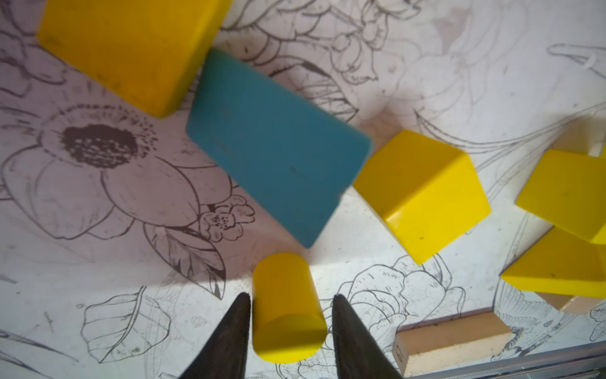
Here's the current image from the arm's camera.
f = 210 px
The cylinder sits 78 millimetres from the camera.
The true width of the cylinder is 27 millimetres.
